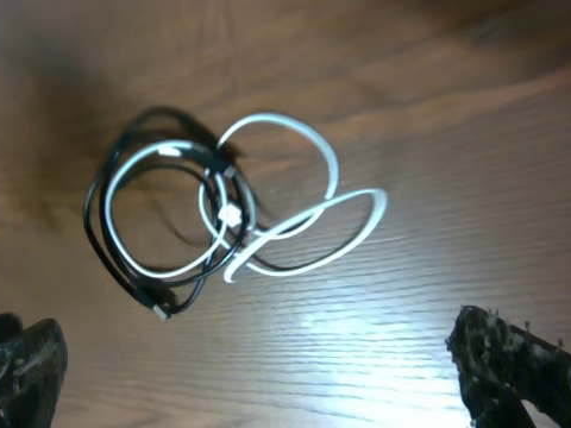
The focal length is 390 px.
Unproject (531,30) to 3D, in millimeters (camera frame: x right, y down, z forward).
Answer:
(120, -91, 201)

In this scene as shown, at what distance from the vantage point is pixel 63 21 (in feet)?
0.926

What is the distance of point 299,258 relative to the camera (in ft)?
0.848

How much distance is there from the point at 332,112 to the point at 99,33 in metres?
0.187

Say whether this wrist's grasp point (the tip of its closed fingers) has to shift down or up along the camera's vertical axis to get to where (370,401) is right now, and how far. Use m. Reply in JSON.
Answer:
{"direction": "down", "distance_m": 0.089}

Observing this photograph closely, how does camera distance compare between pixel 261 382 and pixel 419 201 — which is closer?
pixel 419 201

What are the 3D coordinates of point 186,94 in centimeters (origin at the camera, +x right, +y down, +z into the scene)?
(-6.9, -8.3, 26.2)

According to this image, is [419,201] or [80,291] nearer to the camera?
[419,201]

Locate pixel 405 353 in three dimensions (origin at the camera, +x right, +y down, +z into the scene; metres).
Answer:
(0.074, 0.087, 0.248)

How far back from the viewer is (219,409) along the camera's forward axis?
300 millimetres

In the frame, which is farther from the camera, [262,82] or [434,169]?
[262,82]

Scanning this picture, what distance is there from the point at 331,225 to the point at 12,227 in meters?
0.299

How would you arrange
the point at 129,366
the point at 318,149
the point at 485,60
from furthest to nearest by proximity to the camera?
the point at 129,366, the point at 318,149, the point at 485,60

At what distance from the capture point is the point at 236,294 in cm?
27.7

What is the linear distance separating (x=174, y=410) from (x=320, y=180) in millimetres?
229

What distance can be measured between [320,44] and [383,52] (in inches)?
1.45

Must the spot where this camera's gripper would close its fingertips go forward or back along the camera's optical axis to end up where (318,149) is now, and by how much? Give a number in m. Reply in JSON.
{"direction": "forward", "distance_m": 0.148}

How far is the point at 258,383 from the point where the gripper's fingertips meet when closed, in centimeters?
21.1

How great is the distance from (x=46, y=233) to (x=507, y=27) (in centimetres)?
36.4

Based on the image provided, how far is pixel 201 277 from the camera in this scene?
0.899ft

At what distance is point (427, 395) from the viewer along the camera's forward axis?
0.249 meters

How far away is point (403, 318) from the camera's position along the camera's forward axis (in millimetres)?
245

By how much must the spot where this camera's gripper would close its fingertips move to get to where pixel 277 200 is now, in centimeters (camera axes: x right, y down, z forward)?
(0.4, -4.3, 16.1)

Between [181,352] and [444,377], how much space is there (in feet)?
0.618

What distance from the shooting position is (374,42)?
0.222 meters

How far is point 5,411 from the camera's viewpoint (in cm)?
7.6

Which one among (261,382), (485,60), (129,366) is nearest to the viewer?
(485,60)
